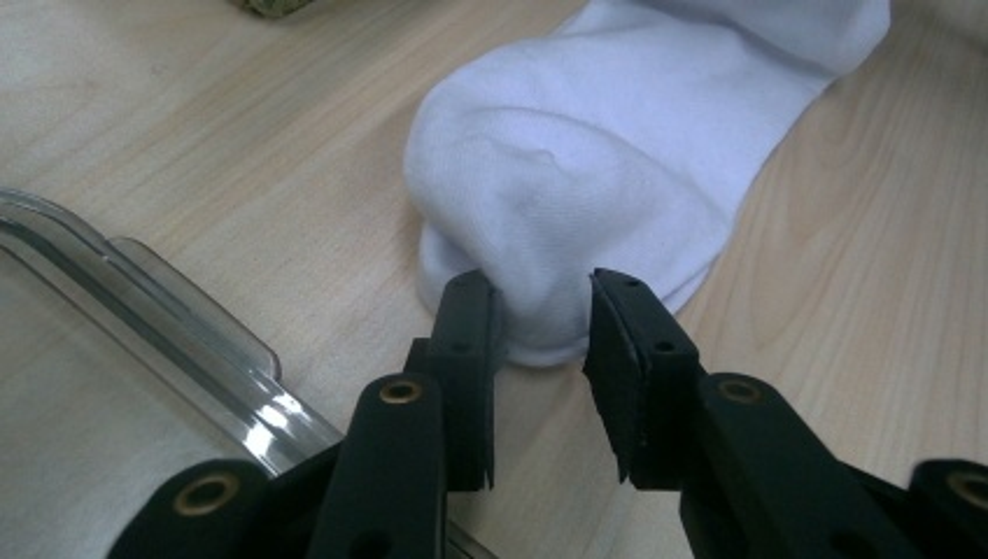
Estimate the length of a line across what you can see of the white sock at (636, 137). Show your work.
Physical size ~ 7.7 cm
Endpoints: (510, 44), (735, 210)
Size in pixels = sqrt((735 - 510)**2 + (210 - 44)**2) = 280 px
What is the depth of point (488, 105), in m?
0.107
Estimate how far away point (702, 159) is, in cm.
14.8
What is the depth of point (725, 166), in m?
0.151
